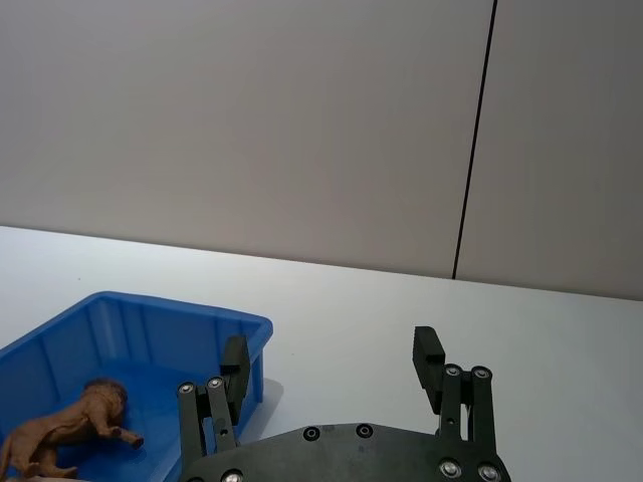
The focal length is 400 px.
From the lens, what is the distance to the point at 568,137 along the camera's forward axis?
1.520 feet

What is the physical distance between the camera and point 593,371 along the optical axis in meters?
0.38

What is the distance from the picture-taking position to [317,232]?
1.920 feet

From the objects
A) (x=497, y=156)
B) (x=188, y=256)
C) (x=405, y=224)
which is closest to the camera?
(x=497, y=156)

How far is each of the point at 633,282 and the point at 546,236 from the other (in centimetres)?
12.6

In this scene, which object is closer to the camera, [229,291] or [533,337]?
[533,337]

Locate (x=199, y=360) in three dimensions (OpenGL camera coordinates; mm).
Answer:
(-109, -108, -356)

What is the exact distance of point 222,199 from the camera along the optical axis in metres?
0.60

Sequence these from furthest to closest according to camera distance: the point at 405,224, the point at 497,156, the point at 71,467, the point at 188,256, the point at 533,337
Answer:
1. the point at 188,256
2. the point at 405,224
3. the point at 497,156
4. the point at 533,337
5. the point at 71,467

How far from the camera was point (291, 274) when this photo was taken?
559 mm

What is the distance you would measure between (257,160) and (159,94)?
16.6cm

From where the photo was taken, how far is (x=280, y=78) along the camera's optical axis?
1.691ft

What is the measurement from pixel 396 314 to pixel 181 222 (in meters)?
0.37

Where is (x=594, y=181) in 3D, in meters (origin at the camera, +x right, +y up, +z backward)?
(0.331, 0.073, -0.473)

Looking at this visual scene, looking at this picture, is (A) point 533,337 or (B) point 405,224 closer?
(A) point 533,337

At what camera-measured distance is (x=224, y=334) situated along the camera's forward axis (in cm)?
33.9

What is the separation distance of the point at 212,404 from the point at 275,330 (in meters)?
0.31

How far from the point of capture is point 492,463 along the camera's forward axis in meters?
0.09

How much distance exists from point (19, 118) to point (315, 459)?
745mm

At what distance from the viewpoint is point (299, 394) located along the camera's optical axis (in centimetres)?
34.9

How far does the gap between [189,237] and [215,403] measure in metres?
0.54

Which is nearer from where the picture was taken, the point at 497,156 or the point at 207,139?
the point at 497,156

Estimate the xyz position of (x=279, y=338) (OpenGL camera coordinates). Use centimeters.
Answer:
(-4.3, -10.4, -42.4)
